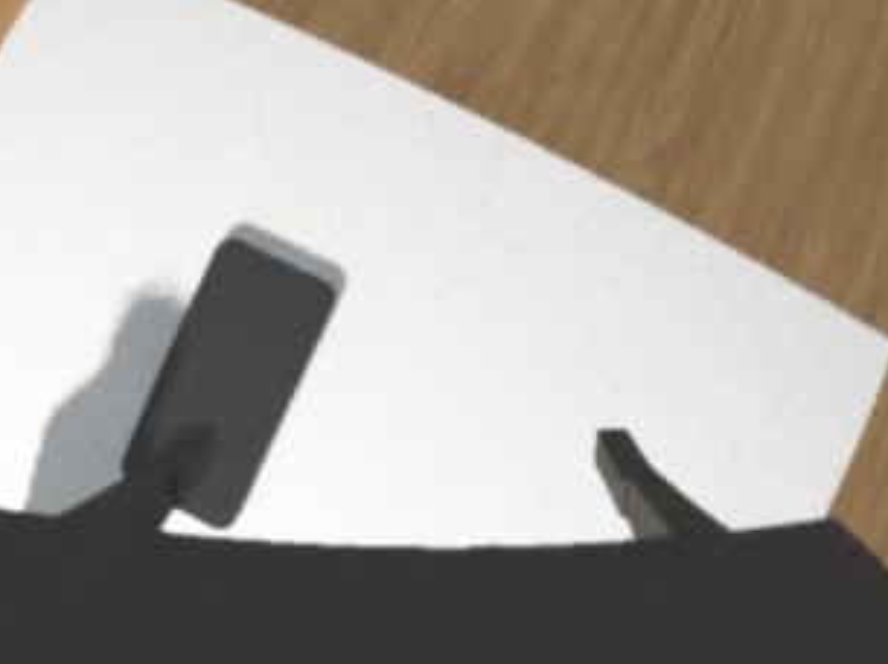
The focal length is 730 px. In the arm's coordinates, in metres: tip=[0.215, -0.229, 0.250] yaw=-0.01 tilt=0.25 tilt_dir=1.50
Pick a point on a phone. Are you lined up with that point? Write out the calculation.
Phone: pixel (234, 371)
Going straight down, the gripper lands at: (419, 391)
Gap right in the image ~ -0.098 m
Gap up in the image ~ 0.010 m
Image right, in the arm's axes = (cos(yaw), sin(yaw)) = (cos(-0.01), sin(-0.01)) = (1.000, -0.010)
Image up, in the arm's axes = (-sin(yaw), cos(yaw)) = (0.010, 1.000)
Move = gap right * image right + gap up * image up = -0.098 * (1.000, -0.010) + 0.010 * (0.010, 1.000) = (-0.098, 0.011) m
New position = tip + move = (0.215, -0.229) + (-0.098, 0.011) = (0.117, -0.218) m
Length of the move = sqrt((-0.098)**2 + 0.011**2) = 0.099 m
Lined up (within 0.02 m)? 0.099 >= 0.02, so no
